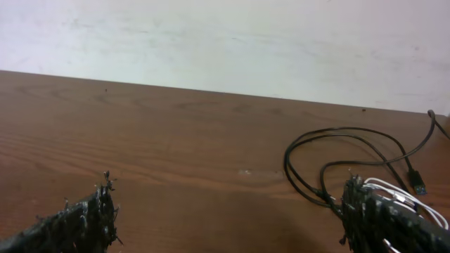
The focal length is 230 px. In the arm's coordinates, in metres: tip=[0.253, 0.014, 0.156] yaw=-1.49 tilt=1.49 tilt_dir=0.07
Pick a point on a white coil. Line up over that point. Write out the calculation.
White coil: at (403, 193)
Spot straight below the gripper: below the image
Error right in the image: about 0.275 m
Error up in the image: about 0.178 m
Image right, in the arm's axes = (cos(yaw), sin(yaw)) = (cos(-1.49), sin(-1.49)) = (0.081, -0.997)
Image up, in the arm's axes = (-sin(yaw), cos(yaw)) = (0.997, 0.081)
Move = error right * image right + error up * image up = 0.275 * (0.081, -0.997) + 0.178 * (0.997, 0.081) = (0.200, -0.260) m
Target = tip + move = (0.253, 0.014) + (0.200, -0.260) = (0.453, -0.246) m
Length of the move = sqrt(0.200^2 + (-0.260)^2) = 0.328 m
Already lined up (within 0.02 m)? 0.328 >= 0.02, so no
